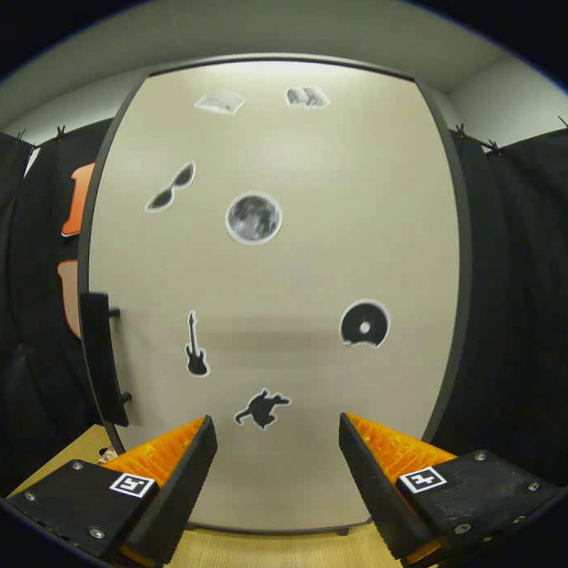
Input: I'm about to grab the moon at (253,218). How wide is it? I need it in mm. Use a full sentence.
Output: The moon at (253,218) has a width of 51 mm.
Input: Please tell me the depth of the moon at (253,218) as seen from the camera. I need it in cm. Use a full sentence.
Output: The depth of the moon at (253,218) is 21.8 cm.
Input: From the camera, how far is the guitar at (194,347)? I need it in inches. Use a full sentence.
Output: Looking through the camera, the guitar at (194,347) is about 9.1 in away.
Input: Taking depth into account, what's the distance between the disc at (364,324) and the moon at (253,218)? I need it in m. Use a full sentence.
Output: The estimated distance from the moon at (253,218) to the disc at (364,324) is 0.147 m.
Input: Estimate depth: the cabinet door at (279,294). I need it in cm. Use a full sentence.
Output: The z-distance from the camera to the cabinet door at (279,294) is 22.5 cm.
